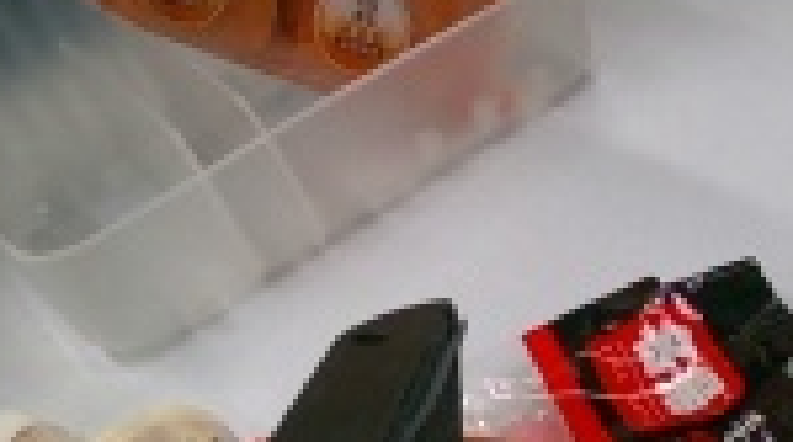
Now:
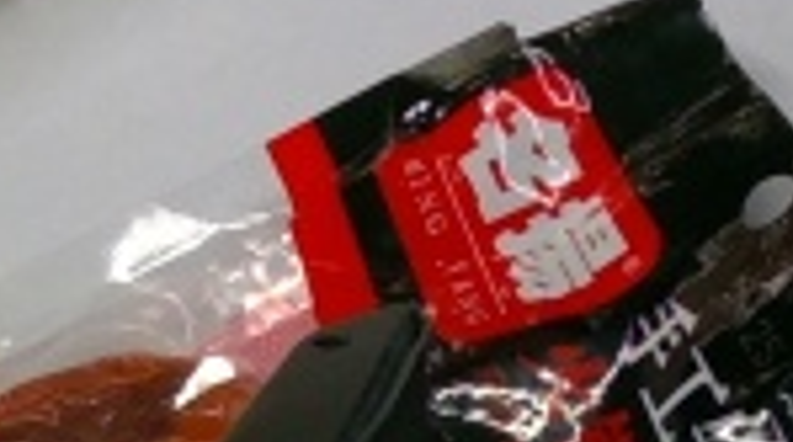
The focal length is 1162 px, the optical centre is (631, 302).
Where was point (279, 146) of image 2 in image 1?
[528, 339]
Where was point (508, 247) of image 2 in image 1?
[661, 389]
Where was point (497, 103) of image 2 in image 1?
[650, 317]
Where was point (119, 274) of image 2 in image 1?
hidden
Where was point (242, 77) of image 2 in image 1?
[483, 302]
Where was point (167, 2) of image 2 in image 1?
[427, 258]
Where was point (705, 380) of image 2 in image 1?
out of view
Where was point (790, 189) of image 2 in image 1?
out of view
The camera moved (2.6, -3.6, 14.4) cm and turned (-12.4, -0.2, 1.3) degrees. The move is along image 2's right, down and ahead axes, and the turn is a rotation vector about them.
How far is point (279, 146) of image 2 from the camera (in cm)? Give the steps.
In image 1: (528, 339)
Lens distortion: small
Without the rotation = (528, 339) rotated by (12.4, 0.2, -1.3) degrees = (528, 87)
Disparity in x = 528 - 279 = 249 px
Pixels from centre = 528 - 631 = -103 px
Depth = (focal length × move right - pixels from centre × move ahead) / disparity = (1162 × 2.6 - (-103) × 14.4) / 249 = (3021.2 - (-1483.2)) / 249 = 4504.4 / 249 = 18.1 cm
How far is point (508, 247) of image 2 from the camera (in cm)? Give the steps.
In image 1: (661, 389)
Lens distortion: small
Without the rotation = (661, 389) rotated by (12.4, 0.2, -1.3) degrees = (664, 136)
Disparity in x = 664 - 508 = 156 px
Pixels from centre = 664 - 631 = 33 px
Depth = (focal length × move right - pixels from centre × move ahead) / disparity = (1162 × 2.6 - 33 × 14.4) / 156 = (3021.2 - 475.2) / 156 = 2546 / 156 = 16.3 cm
